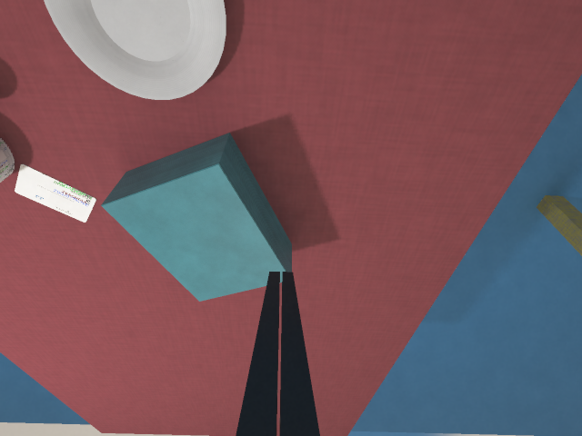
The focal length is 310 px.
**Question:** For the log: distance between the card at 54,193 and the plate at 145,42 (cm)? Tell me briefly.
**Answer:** It comes to 24.4 cm.

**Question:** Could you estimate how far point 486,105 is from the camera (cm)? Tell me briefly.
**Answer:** 31.3 cm.

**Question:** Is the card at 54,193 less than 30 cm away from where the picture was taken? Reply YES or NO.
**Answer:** NO.

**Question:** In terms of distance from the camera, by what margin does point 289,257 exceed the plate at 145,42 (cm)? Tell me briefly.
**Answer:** My estimate is 14.6 cm.

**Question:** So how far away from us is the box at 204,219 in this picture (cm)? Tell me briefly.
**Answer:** It's 33.0 cm away.

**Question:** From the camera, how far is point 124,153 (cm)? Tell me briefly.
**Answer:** 35.2 cm or so.

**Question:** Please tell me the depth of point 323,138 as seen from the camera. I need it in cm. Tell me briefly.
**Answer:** Approximately 33.8 cm.

